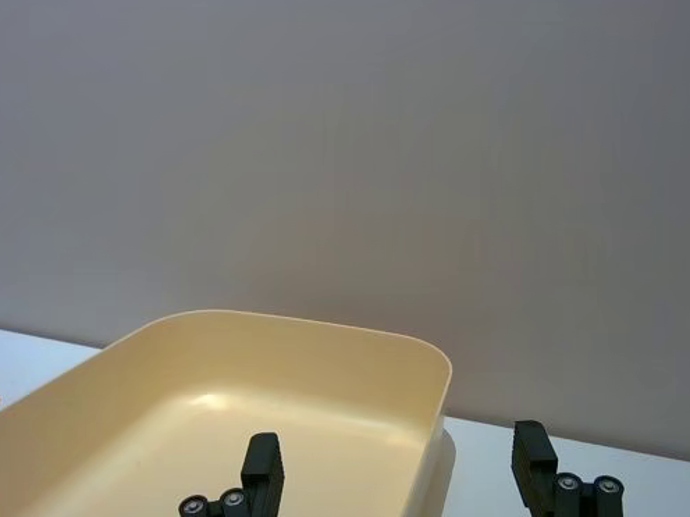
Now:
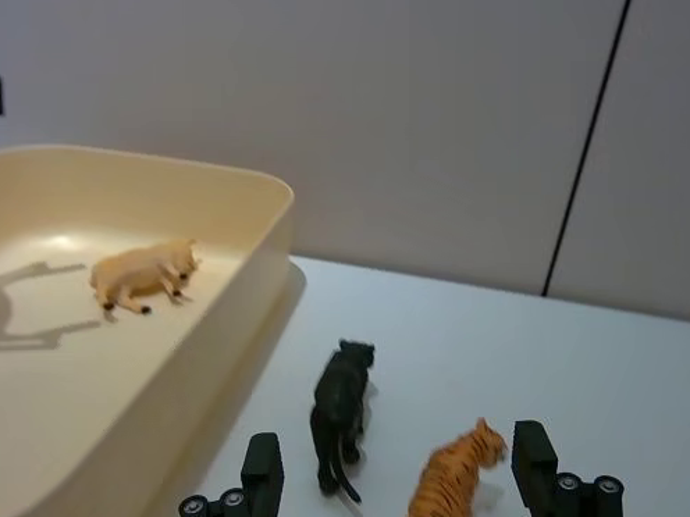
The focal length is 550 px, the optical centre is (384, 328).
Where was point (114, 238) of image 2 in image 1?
[258, 395]
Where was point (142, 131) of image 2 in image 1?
[291, 291]
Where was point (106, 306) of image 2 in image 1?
hidden
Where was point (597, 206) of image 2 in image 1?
out of view
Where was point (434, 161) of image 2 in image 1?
[596, 324]
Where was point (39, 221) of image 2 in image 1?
[190, 379]
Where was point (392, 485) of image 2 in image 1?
out of view
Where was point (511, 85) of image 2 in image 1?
[687, 250]
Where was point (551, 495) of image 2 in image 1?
on the gripper
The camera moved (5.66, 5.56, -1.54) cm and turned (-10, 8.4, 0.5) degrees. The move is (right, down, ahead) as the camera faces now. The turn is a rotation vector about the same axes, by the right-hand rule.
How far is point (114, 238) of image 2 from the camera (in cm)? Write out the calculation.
Match in image 1: (258, 395)
Lens distortion: small
Without the rotation = (258, 395) rotated by (10, -8.4, -0.5) degrees = (171, 301)
Parallax in y = 301 − 238 = 63 px
Pixels from centre = 301 − 328 = -27 px
Depth = (focal length × move down − pixels from centre × move ahead) ÷ parallax = (550 × 5.56 − (-27) × (-1.54)) ÷ 63 = (3058 − 41.58) ÷ 63 = 3016.42 ÷ 63 = 47.9 cm
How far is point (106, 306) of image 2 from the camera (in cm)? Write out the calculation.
Match in image 1: hidden, so can't triangulate
Depth ≈ 38.8 cm
